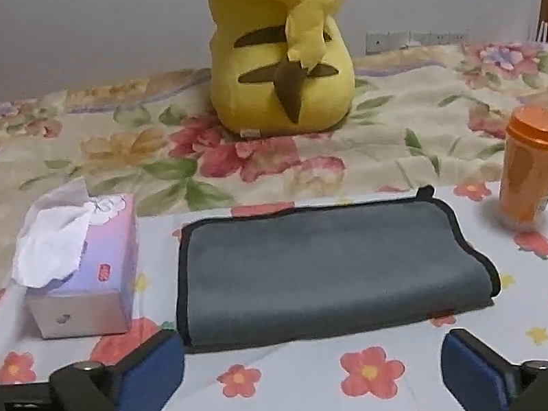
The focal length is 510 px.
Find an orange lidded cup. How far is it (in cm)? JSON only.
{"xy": [535, 171], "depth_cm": 53.7}
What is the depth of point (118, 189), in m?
0.695
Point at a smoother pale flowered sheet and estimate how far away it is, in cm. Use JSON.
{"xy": [346, 404], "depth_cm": 39.1}
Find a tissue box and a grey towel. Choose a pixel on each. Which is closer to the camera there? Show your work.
Tissue box: pixel (86, 267), depth ≈ 42.7 cm
Grey towel: pixel (332, 274), depth ≈ 50.1 cm
Depths: 42.7 < 50.1
Closer: tissue box
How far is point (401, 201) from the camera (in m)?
0.617
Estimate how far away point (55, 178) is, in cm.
71.5
